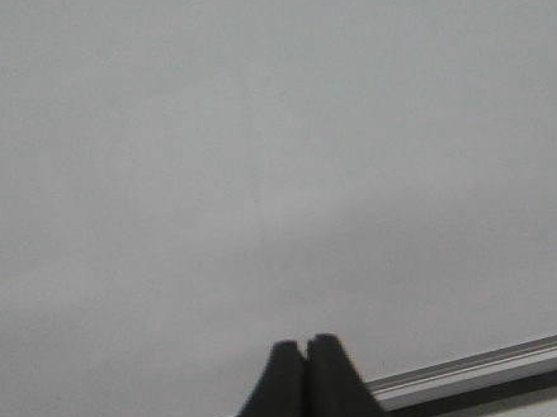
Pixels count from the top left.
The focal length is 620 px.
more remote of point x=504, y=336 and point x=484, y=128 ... Point x=504, y=336
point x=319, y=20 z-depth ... 223 mm
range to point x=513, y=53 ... 228 mm
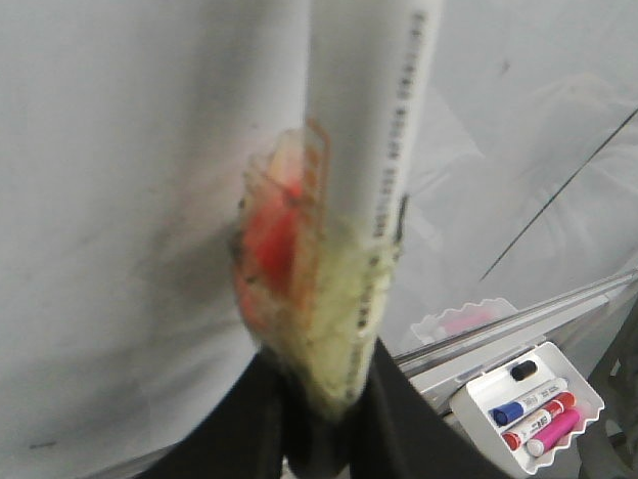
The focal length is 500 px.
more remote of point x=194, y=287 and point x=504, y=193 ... Point x=504, y=193
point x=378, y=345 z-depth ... 106 mm
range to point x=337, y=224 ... 65 mm
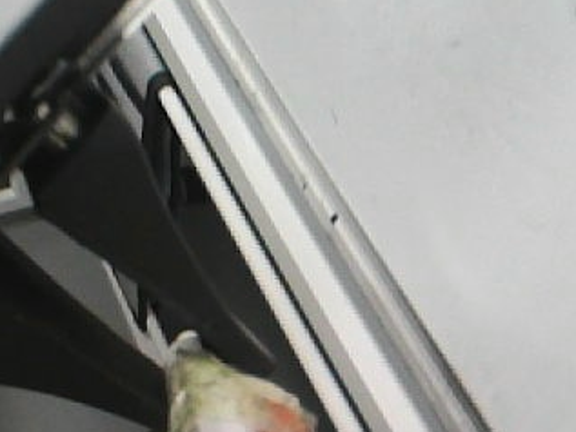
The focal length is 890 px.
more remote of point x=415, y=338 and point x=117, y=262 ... Point x=415, y=338
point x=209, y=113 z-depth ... 432 mm
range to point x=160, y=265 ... 177 mm
